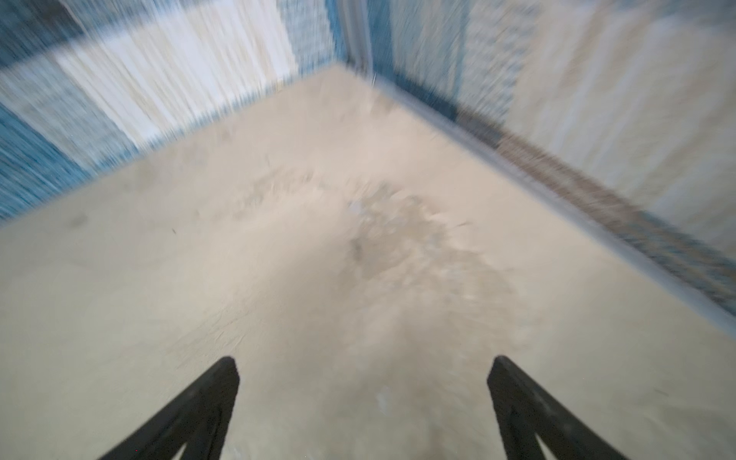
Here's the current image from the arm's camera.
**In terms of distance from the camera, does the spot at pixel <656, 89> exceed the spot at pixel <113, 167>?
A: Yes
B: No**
B

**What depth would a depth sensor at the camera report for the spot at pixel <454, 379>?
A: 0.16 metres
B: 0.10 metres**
A

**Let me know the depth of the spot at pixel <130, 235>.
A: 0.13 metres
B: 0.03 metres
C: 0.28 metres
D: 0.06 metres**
C

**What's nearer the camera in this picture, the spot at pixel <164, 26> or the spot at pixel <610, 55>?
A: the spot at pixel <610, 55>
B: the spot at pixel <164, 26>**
A

